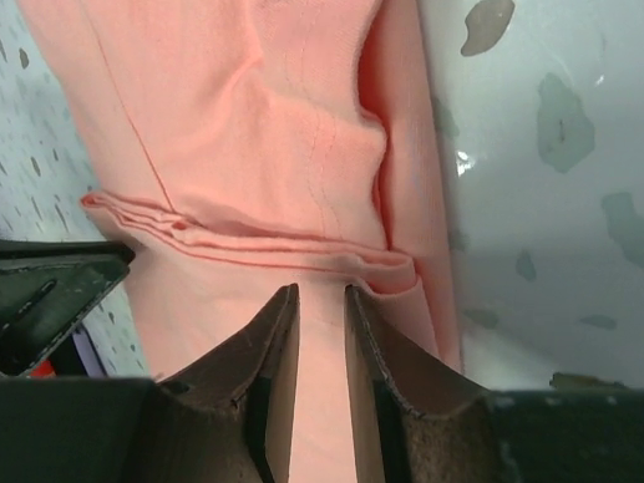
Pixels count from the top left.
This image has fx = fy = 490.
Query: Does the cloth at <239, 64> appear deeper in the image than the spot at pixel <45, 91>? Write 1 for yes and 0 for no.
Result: 0
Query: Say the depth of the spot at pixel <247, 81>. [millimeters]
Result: About 146 millimeters.
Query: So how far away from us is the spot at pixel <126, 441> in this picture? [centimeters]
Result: About 3.1 centimeters.
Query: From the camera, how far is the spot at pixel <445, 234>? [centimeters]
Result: About 12.6 centimeters.
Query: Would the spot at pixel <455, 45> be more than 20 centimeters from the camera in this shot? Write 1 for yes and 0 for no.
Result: 0
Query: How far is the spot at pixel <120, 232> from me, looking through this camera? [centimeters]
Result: About 26.7 centimeters.
